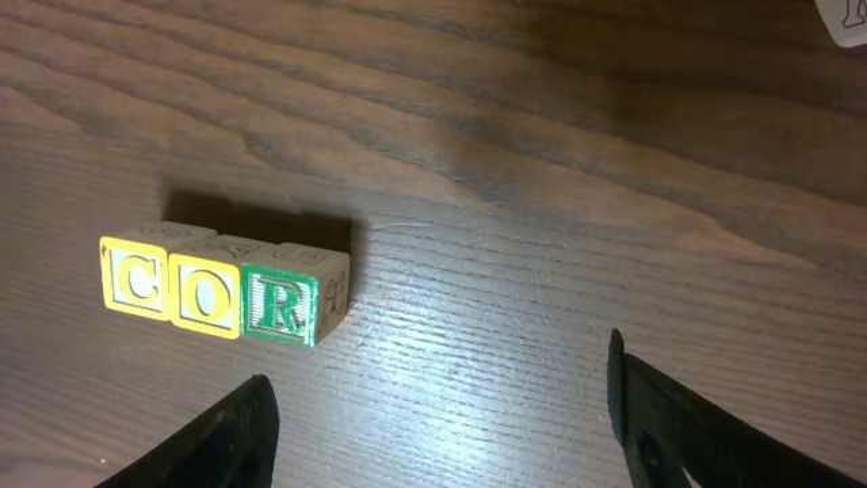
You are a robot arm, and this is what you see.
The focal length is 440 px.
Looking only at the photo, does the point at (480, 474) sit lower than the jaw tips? Yes.
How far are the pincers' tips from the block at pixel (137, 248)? It measures 13cm.
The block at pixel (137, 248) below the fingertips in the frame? No.
